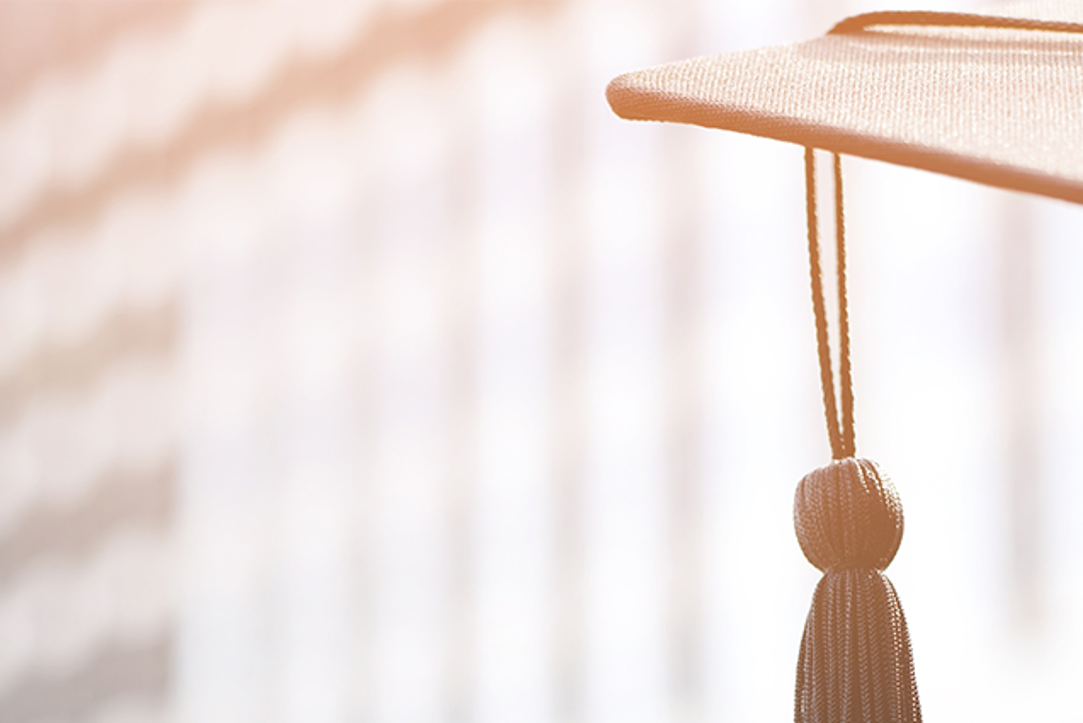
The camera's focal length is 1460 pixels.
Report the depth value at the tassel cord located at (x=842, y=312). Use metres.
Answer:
That's 0.263 metres.
